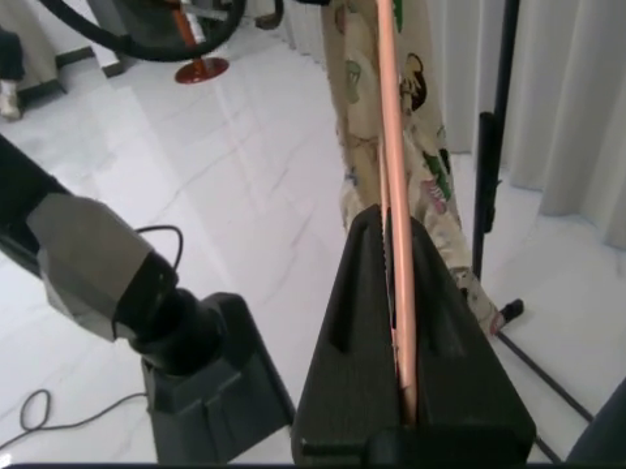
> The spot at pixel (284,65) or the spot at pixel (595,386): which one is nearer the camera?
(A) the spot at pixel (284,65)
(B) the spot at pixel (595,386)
(B)
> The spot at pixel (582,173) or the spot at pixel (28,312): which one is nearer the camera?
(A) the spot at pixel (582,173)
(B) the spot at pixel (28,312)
(A)
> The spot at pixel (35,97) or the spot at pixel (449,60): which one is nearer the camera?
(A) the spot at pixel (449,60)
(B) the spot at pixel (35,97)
(A)
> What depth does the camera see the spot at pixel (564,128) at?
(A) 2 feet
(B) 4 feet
(B)
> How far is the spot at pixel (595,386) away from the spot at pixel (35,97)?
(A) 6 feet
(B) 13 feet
(B)
